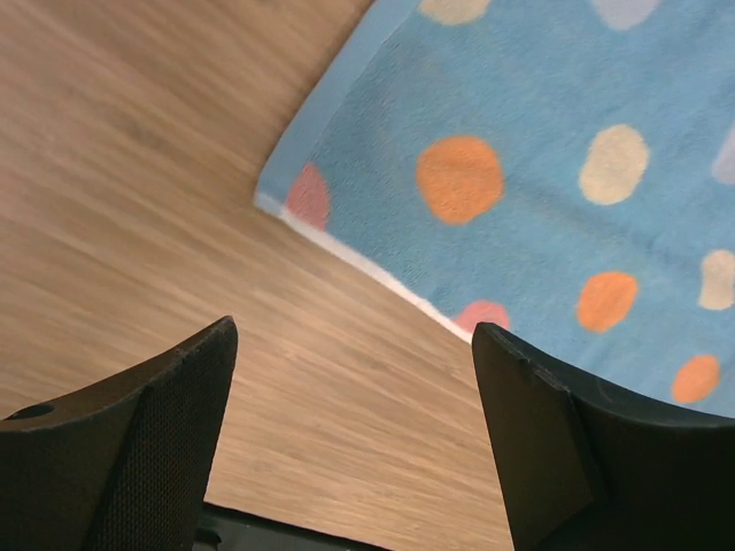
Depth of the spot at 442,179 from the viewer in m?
0.217

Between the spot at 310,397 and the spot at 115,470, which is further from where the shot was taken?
spot at 310,397

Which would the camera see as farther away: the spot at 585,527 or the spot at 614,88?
spot at 614,88

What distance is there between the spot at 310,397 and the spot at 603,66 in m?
0.226

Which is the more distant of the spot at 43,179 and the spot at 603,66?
spot at 603,66

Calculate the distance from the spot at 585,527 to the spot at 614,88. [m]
0.226

